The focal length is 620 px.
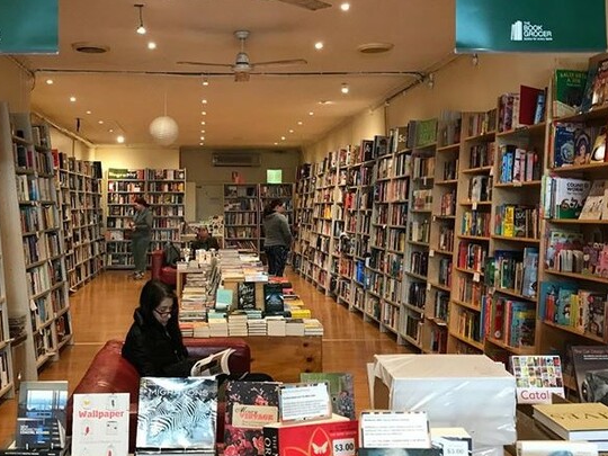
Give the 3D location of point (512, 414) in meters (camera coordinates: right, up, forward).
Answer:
(0.58, -0.52, 1.82)

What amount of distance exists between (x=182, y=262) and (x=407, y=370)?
6270 mm

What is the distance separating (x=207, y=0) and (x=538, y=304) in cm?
338

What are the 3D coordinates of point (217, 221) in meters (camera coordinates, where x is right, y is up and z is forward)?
(-1.74, 0.14, 12.34)

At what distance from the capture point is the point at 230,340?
14.4ft

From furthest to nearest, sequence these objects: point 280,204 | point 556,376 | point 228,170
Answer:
point 228,170
point 280,204
point 556,376

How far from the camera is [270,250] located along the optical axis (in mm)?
10671

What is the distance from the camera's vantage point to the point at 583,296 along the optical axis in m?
4.15

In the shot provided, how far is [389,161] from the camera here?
28.2 ft

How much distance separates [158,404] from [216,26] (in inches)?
167

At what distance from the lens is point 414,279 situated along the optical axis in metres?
7.60

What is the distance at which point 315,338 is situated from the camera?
460 centimetres

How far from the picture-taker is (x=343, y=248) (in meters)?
10.4

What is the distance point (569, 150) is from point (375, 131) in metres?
5.90

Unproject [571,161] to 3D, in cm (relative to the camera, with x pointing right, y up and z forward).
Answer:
(179, 45, 443)

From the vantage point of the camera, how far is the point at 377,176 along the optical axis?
9065mm

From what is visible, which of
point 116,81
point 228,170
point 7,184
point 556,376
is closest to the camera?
point 556,376

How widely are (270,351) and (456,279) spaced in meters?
2.50

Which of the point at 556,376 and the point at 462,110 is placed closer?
the point at 556,376

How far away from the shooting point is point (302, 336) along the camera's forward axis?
4.57m

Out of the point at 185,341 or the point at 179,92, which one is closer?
the point at 185,341

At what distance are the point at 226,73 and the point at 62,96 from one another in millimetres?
2780

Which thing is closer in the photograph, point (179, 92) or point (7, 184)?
point (7, 184)
